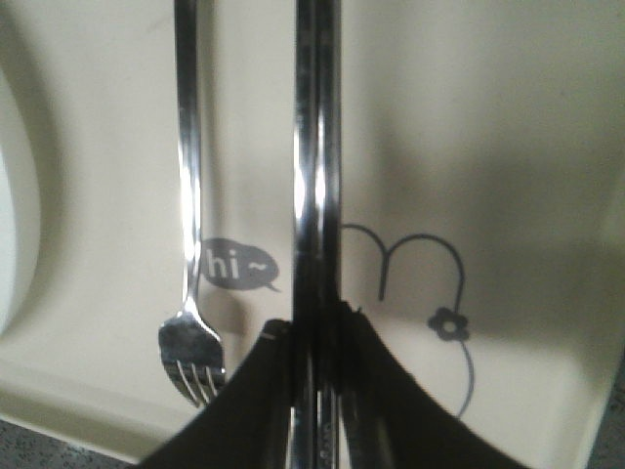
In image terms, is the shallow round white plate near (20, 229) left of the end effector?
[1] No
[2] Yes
[2]
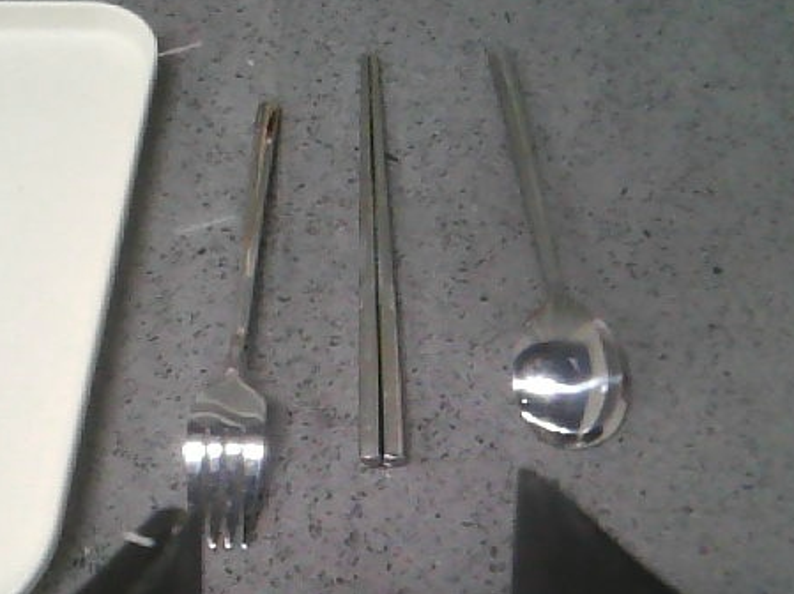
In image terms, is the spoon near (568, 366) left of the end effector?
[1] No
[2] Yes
[1]
